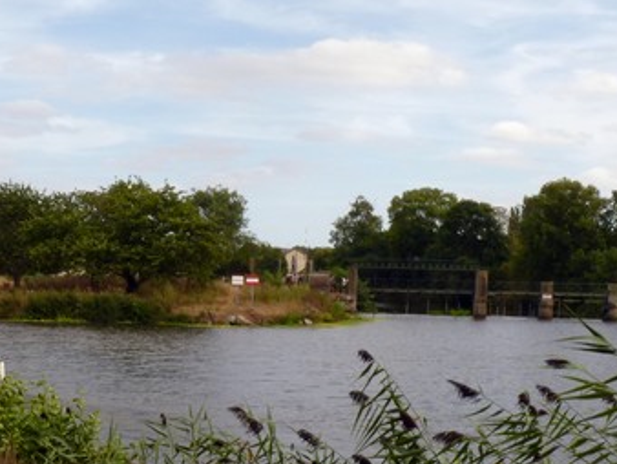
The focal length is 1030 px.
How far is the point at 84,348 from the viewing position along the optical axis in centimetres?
3706

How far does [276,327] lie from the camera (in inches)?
2276

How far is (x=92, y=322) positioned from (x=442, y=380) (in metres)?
29.5

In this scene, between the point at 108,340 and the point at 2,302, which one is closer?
the point at 108,340

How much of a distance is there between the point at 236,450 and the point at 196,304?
50.3 meters

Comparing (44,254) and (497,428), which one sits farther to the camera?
(44,254)

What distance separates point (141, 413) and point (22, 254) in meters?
54.0

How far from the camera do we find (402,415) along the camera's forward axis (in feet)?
25.3

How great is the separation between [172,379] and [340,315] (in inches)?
1770

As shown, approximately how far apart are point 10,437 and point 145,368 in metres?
19.6

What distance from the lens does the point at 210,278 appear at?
62.7 meters

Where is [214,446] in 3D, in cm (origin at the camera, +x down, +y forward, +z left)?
(199, 942, 87)

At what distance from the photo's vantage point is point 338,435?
17705mm

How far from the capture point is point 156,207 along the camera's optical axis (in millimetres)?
61918

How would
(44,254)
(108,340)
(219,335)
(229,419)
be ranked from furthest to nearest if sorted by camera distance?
(44,254)
(219,335)
(108,340)
(229,419)

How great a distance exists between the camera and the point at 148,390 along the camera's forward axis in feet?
80.2

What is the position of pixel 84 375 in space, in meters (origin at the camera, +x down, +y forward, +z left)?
(3.84, 27.17, 6.00)

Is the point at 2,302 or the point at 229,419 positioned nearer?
the point at 229,419

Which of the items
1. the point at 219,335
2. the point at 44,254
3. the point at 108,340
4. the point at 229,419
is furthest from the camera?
the point at 44,254

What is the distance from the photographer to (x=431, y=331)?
2638 inches

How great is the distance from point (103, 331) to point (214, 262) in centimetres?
1483

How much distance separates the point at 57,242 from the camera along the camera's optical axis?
207 feet

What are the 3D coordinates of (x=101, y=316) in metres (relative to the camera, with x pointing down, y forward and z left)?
(4.59, 55.23, 11.23)
